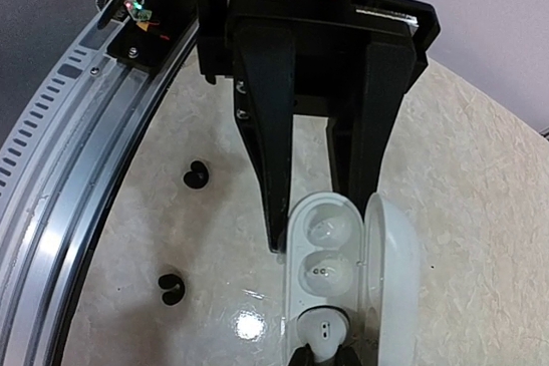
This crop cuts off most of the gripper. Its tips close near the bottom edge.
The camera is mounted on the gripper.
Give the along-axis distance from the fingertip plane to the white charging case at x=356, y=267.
0.8 inches

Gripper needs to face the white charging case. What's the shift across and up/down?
right: 0.4 inches, up: 0.8 inches

